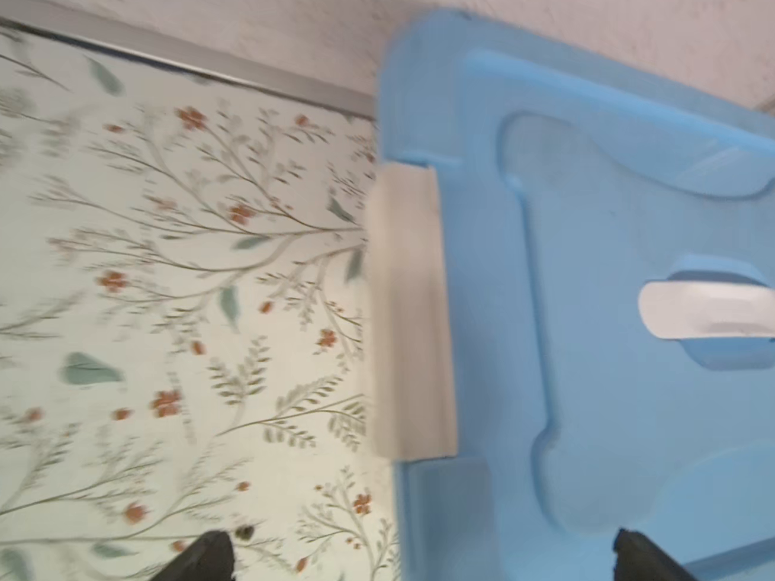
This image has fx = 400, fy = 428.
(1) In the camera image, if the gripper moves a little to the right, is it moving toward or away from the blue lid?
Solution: Toward
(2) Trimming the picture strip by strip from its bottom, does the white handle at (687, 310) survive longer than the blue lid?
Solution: Yes
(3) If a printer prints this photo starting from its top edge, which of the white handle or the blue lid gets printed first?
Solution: The white handle
